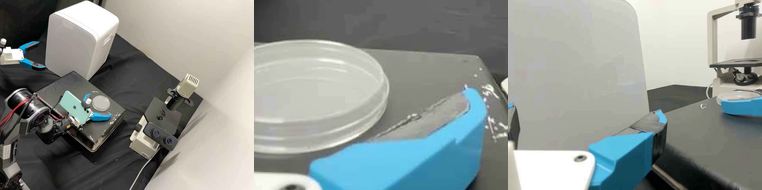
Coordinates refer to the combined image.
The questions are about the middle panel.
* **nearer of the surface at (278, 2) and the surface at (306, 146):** The surface at (306, 146).
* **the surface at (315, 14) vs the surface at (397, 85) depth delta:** 0.57 m.
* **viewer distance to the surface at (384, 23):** 0.79 m.
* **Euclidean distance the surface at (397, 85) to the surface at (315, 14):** 0.61 m.
